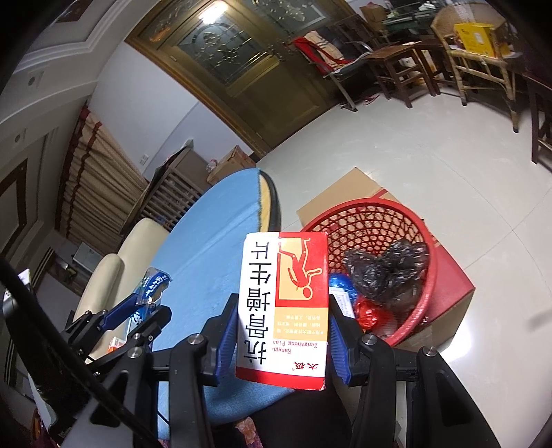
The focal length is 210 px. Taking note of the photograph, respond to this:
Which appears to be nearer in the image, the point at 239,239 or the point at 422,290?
the point at 422,290

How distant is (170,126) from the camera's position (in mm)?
2258

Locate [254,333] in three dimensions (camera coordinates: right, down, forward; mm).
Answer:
(-12, 46, 97)

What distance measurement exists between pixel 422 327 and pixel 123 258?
1.242 meters

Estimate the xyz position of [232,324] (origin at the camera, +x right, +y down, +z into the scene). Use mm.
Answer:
(-22, 40, 94)

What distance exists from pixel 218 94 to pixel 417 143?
229.8cm

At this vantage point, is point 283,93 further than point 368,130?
Yes

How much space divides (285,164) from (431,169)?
59.67 inches

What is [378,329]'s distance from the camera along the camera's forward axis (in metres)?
0.245

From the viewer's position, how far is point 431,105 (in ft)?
3.623

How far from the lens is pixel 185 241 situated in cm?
66.1

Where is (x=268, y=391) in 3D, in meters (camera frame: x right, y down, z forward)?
(-0.015, 0.202, 0.233)

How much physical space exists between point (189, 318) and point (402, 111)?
6.473 ft

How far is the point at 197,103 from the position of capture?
211.3cm

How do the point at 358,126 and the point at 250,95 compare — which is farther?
the point at 250,95

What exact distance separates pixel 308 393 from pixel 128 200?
371.3 centimetres

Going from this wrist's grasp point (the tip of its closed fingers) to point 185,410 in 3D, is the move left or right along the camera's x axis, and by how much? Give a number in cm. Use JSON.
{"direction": "left", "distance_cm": 2.8}

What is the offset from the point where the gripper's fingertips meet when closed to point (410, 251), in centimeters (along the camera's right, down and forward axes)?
(15.8, -2.4, 9.3)

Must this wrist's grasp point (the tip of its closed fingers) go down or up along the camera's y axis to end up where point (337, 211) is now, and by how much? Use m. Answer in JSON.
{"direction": "up", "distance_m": 0.087}

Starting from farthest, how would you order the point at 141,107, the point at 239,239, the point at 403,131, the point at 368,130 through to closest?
the point at 141,107
the point at 368,130
the point at 403,131
the point at 239,239

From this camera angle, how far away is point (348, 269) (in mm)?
266

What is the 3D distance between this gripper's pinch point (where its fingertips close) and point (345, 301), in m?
0.202

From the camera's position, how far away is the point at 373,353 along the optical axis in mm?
66

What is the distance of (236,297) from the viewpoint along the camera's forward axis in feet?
0.358

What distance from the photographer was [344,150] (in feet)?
5.071

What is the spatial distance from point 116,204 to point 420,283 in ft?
13.064

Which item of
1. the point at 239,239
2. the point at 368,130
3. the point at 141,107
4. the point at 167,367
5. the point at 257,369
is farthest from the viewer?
the point at 141,107
